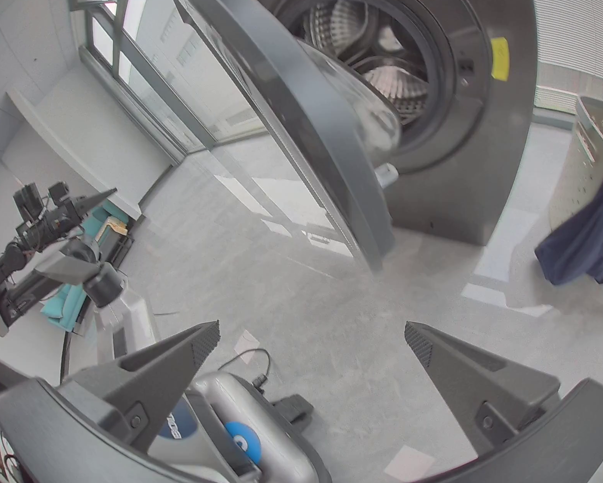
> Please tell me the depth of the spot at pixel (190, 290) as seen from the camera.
~983 millimetres
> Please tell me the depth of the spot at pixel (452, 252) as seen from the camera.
~480 millimetres
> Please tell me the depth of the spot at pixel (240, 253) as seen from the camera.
~931 millimetres
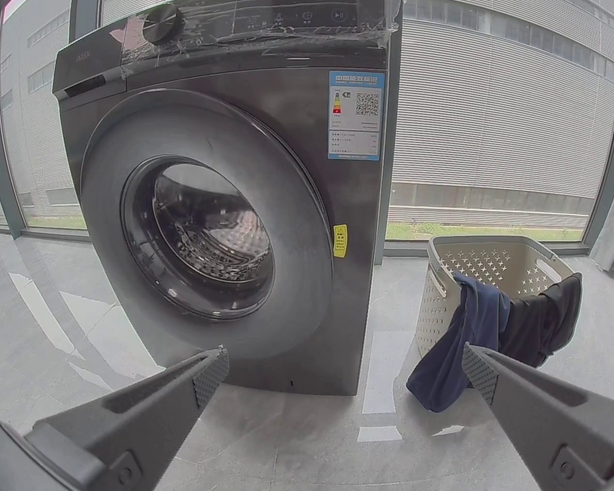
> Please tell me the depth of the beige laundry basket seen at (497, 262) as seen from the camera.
~651 millimetres
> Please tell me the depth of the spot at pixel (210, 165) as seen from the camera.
~313 millimetres
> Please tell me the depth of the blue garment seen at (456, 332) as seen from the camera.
~436 millimetres
